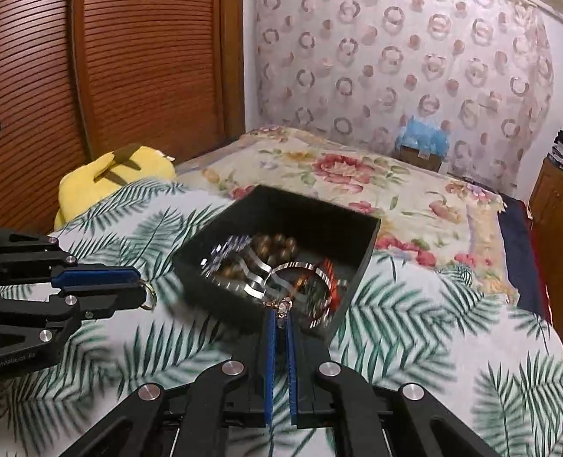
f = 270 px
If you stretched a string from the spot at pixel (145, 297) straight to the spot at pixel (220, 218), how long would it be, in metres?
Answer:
About 0.106 m apart.
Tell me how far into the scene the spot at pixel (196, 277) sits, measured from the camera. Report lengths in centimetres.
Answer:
It's roughly 17.9 cm from the lens.
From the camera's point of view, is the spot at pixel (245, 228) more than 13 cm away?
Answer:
yes
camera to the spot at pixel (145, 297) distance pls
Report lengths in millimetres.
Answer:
Estimated at 142 mm.
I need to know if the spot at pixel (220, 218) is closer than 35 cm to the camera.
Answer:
yes
